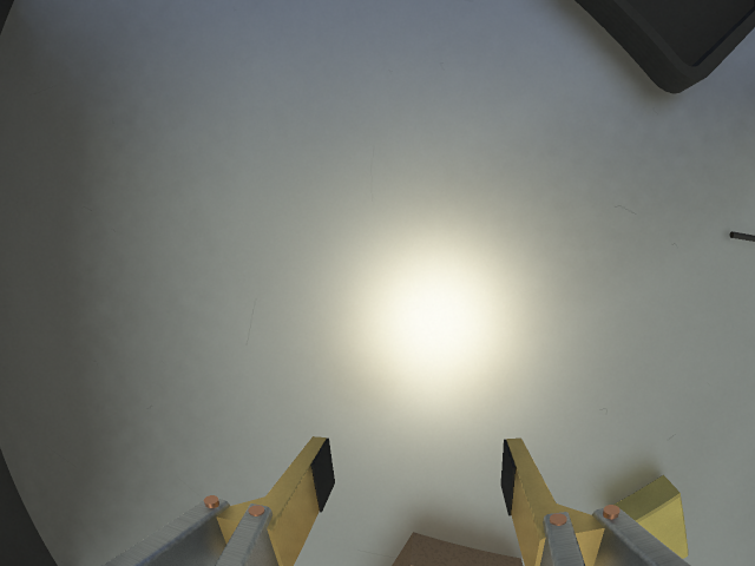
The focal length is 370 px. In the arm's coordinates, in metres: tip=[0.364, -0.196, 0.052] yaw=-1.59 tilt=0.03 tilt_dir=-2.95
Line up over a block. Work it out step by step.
Block: pixel (660, 513)
Going straight down, the gripper lands at: (420, 418)
Offset right in the image: about 0.132 m
Offset up in the image: about -0.064 m
Image right, in the arm's axes = (cos(yaw), sin(yaw)) = (cos(-1.59), sin(-1.59)) = (-0.019, -1.000)
Image up, in the arm's axes = (-sin(yaw), cos(yaw)) = (1.000, -0.019)
Move = offset right * image right + offset up * image up = 0.132 * (-0.019, -1.000) + (-0.064) * (1.000, -0.019) = (-0.067, -0.131) m
New position = tip + move = (0.364, -0.196) + (-0.067, -0.131) = (0.297, -0.327) m
Length of the move = sqrt((-0.067)^2 + (-0.131)^2) = 0.147 m
Lined up already (within 0.02 m)? 0.147 >= 0.02, so no
